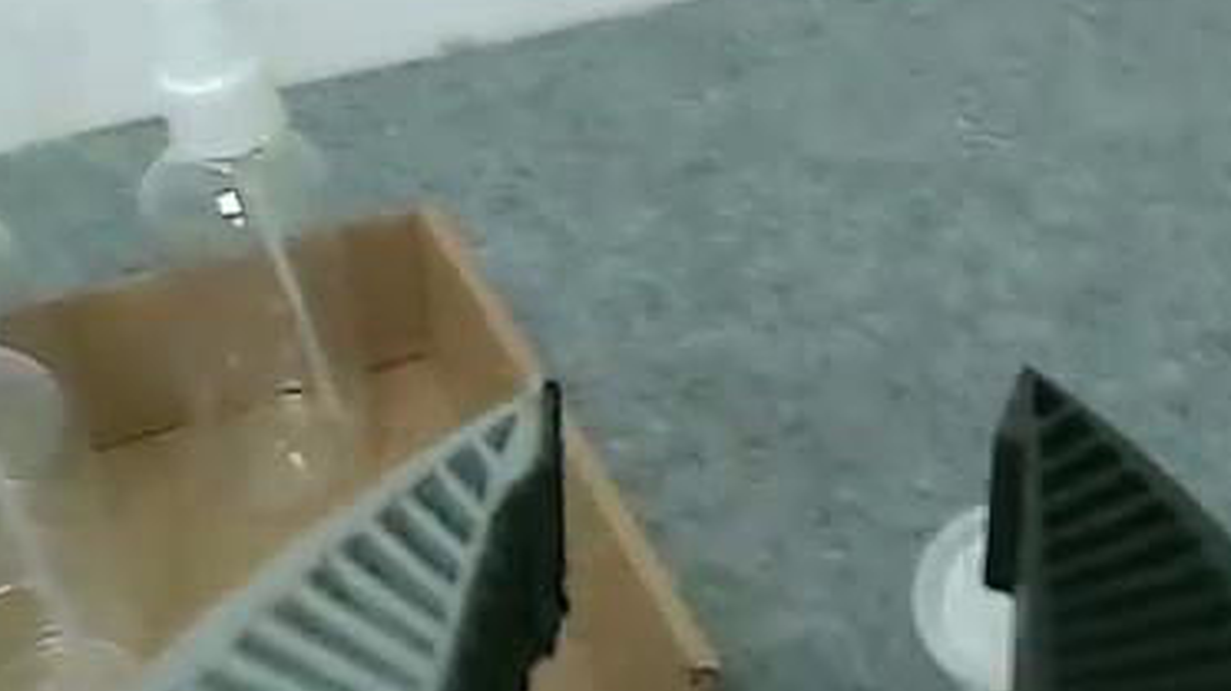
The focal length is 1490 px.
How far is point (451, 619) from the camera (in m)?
0.10
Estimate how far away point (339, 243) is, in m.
0.38
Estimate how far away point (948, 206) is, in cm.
51.4
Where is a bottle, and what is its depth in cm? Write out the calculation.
Position in the image: (236, 186)
Edge pixels: (153, 244), (322, 212)
Size in the image = √((322 − 153)² + (244 − 212)²) = 172 px
Physical size ≈ 4.0 cm
Depth = focal length × physical size / size in the image = 1490 × 4.0 / 172 = 34.7 cm
